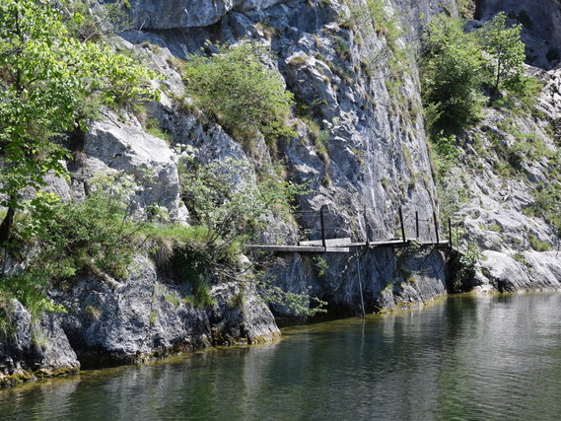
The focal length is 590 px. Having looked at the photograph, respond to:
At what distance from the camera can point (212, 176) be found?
22.6 metres

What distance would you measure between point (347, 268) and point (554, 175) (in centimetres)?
3413

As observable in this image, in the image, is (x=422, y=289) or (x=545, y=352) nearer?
(x=545, y=352)

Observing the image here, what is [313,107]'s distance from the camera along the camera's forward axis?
101 feet

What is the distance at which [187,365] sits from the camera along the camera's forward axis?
50.5 feet

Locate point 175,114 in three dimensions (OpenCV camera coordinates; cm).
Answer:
(-424, -384, 2384)

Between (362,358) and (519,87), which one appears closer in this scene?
(362,358)

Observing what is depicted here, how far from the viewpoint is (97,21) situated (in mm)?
23361

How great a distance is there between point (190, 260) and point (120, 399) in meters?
6.58

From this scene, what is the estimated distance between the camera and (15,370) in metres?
12.9

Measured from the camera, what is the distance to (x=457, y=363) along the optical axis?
16.1 meters

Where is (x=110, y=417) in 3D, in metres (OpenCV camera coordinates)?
(-3.10, 3.78, 10.84)

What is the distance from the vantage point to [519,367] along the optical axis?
15.4 metres

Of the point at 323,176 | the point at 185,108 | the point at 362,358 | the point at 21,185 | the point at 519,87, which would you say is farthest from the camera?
the point at 519,87

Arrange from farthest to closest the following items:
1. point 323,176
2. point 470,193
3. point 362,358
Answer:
point 470,193, point 323,176, point 362,358

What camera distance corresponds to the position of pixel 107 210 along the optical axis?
16.1 metres

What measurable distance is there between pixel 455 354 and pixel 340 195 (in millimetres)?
13159

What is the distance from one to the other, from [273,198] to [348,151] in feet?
40.0

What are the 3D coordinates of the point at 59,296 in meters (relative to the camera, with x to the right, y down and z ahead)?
(-5.42, 2.11, 14.57)

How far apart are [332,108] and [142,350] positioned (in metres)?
19.1

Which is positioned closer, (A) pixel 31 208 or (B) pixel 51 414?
(B) pixel 51 414

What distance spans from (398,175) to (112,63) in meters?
25.5

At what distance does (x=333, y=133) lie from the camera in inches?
1206
